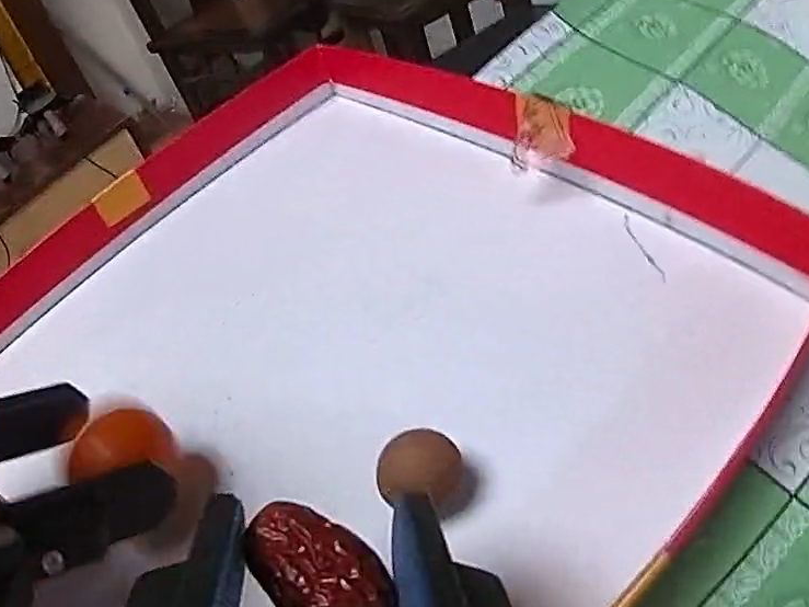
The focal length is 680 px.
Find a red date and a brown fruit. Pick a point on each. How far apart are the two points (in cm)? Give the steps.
Red date: pixel (318, 572), depth ≈ 10.8 cm
Brown fruit: pixel (420, 464), depth ≈ 15.2 cm
Offset in the image plane ≈ 2.6 cm
Depth offset = 15.2 - 10.8 = 4.4 cm
Total distance = sqrt(offset in the image plane^2 + depth offset^2) = sqrt(2.6^2 + 4.4^2) = 5.1 cm
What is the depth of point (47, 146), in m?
1.589
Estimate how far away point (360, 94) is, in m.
0.303
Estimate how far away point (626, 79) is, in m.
0.257
